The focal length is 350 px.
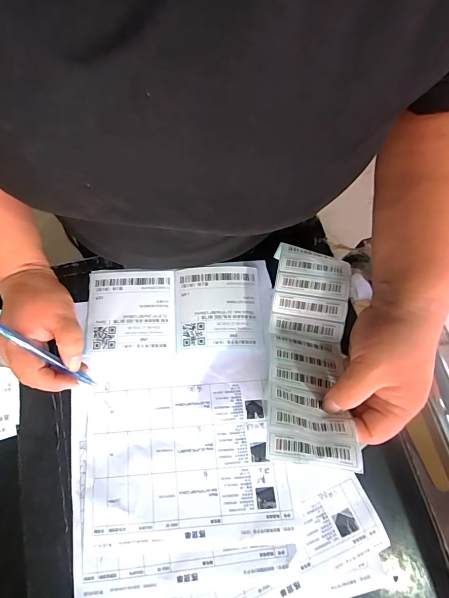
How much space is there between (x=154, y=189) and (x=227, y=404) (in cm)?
24.7

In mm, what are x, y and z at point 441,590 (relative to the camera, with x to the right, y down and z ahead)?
(197, 271, 341)

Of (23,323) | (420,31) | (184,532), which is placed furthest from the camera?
(184,532)

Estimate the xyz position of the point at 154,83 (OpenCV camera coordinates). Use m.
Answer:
(-0.034, -0.100, 0.164)

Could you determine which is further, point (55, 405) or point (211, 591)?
point (55, 405)

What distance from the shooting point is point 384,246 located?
327 mm

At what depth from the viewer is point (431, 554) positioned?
0.350 m

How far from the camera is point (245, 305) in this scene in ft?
1.335

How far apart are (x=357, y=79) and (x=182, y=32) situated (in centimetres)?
8.3

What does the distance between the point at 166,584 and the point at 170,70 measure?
39.8cm

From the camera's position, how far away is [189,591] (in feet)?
1.027

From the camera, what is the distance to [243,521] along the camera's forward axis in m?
0.336

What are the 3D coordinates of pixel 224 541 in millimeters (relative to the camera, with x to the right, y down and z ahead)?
(-3, 231, 328)

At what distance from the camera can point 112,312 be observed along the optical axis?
0.392 meters

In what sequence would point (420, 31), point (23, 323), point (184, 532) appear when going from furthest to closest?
point (184, 532), point (23, 323), point (420, 31)

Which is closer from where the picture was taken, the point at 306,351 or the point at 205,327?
the point at 306,351

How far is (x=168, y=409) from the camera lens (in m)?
0.365

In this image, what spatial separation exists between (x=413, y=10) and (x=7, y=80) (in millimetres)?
179

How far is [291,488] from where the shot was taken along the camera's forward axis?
0.352 metres

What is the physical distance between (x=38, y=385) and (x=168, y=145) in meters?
0.235

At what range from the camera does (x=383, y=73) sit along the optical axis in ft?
0.570

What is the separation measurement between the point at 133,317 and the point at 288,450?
0.216 metres

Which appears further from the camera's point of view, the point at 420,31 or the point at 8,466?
the point at 8,466
